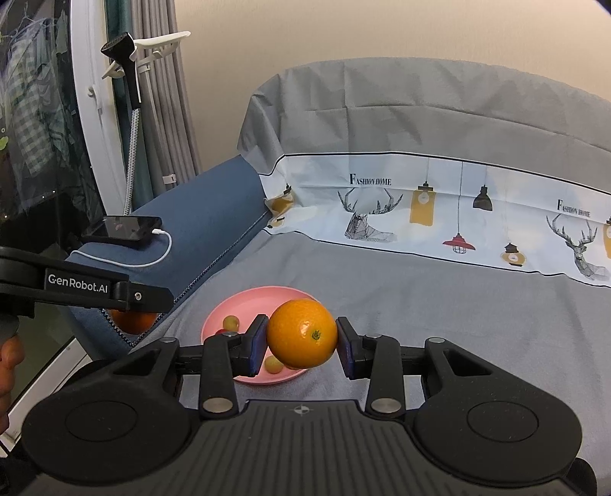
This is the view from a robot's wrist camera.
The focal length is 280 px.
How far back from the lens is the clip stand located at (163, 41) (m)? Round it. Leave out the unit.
0.57
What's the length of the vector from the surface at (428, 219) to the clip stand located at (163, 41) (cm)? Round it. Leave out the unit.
88
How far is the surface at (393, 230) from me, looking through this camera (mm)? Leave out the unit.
666
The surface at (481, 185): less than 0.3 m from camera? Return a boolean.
false
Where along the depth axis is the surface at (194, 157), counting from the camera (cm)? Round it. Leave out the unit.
110
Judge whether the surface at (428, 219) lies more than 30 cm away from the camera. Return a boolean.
true
